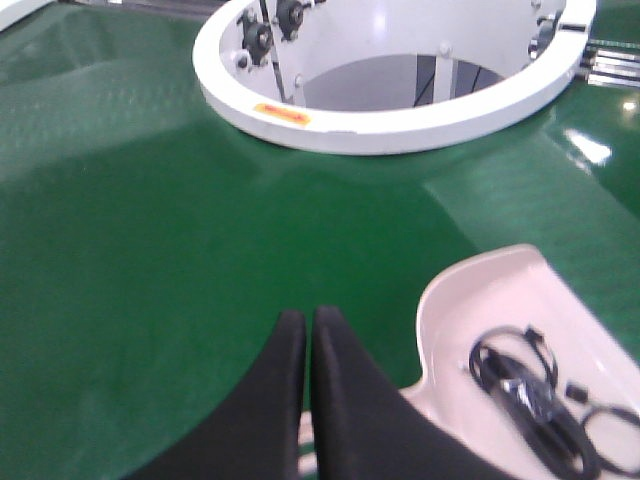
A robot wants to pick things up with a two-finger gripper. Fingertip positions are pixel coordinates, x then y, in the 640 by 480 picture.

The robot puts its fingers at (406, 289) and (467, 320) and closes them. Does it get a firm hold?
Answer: Yes

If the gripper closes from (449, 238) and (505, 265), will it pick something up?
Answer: No

